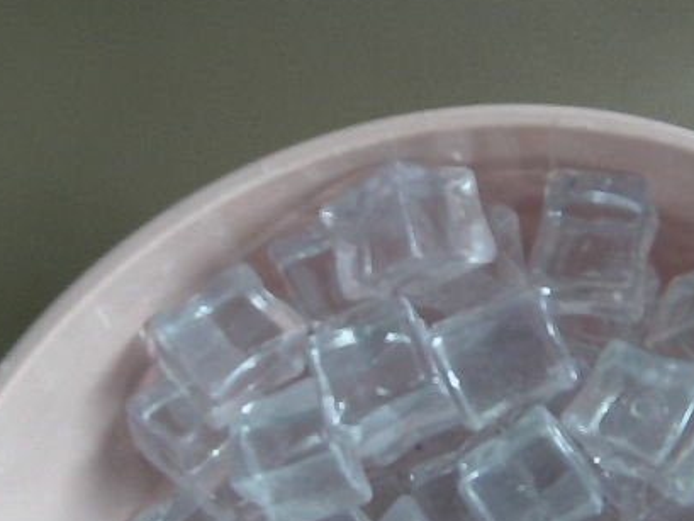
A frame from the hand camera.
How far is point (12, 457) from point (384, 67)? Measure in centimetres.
14
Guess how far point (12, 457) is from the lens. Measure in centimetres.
14
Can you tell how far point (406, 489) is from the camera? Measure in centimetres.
18
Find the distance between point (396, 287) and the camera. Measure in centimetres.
16
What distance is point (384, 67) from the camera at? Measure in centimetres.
22
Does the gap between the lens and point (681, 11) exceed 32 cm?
No
